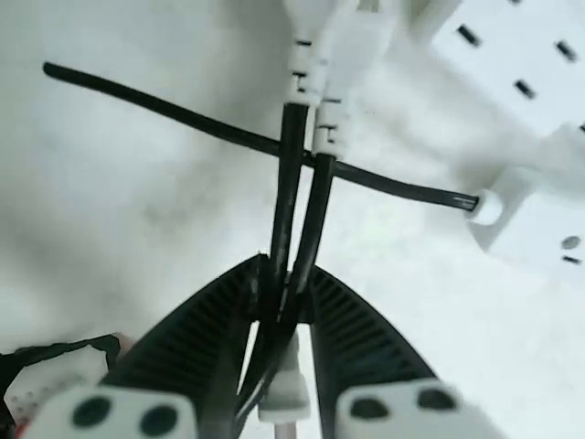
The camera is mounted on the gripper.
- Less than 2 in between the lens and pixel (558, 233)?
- Nope
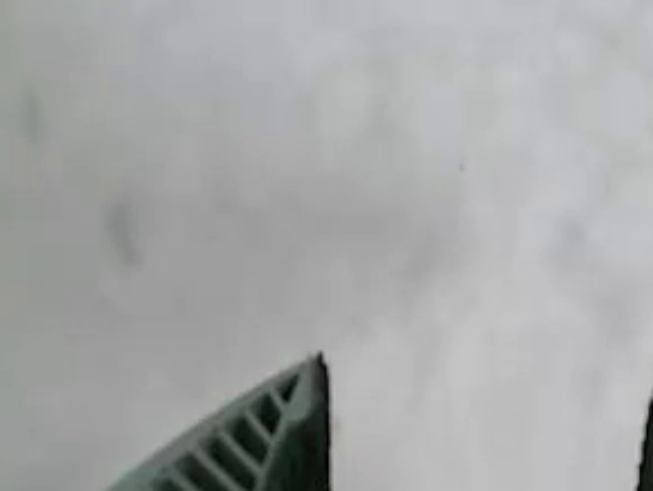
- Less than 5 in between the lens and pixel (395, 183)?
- Nope
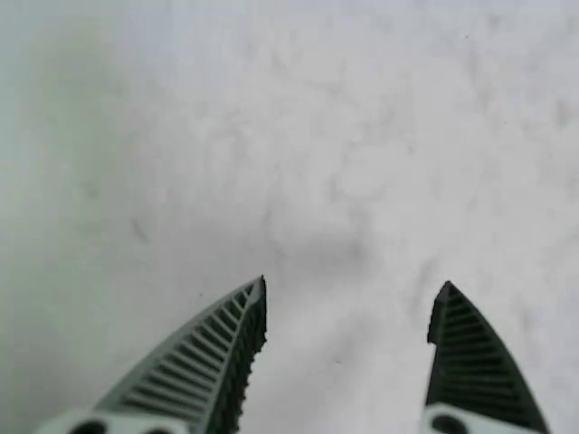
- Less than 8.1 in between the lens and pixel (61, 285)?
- Yep
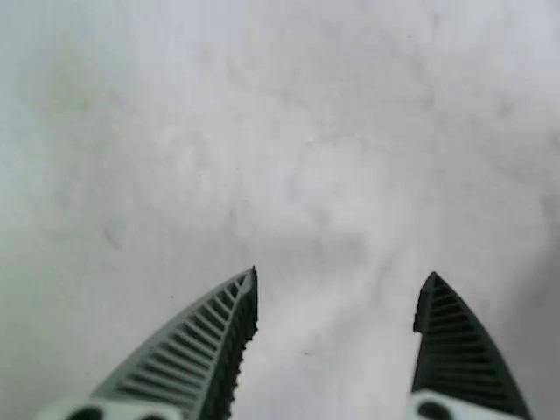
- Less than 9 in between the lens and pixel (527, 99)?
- Yep
